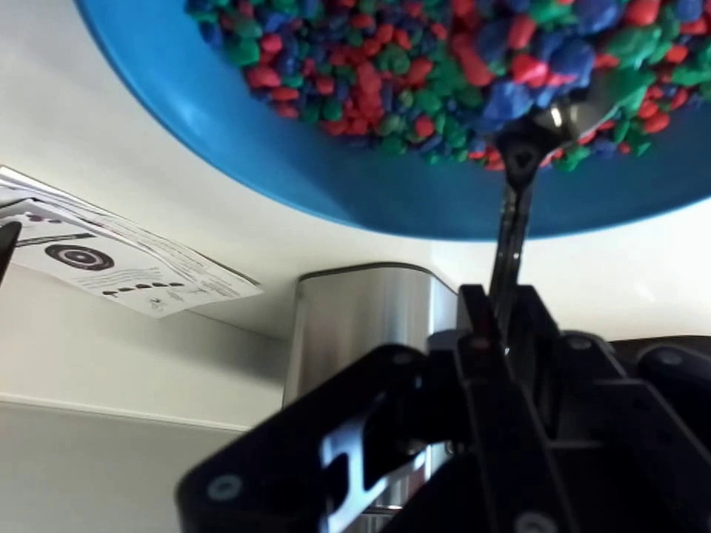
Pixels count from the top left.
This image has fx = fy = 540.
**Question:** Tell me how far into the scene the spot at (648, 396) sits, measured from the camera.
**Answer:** 96 millimeters

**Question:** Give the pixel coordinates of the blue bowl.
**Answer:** (332, 186)

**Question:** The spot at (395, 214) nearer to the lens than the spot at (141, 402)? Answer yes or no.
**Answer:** yes

